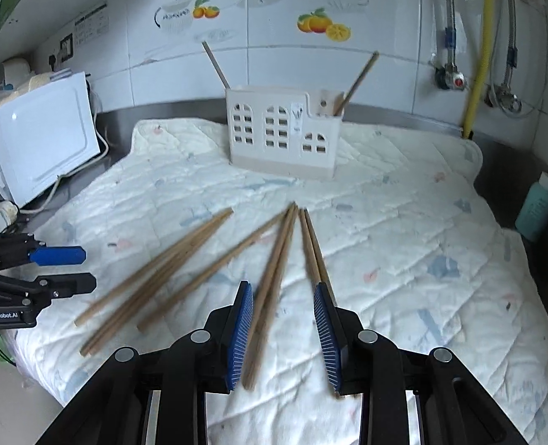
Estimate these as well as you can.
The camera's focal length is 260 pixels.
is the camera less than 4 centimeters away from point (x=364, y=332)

no

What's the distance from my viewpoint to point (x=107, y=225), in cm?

around 31.3 centimeters

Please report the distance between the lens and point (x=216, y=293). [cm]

around 22.7 centimeters

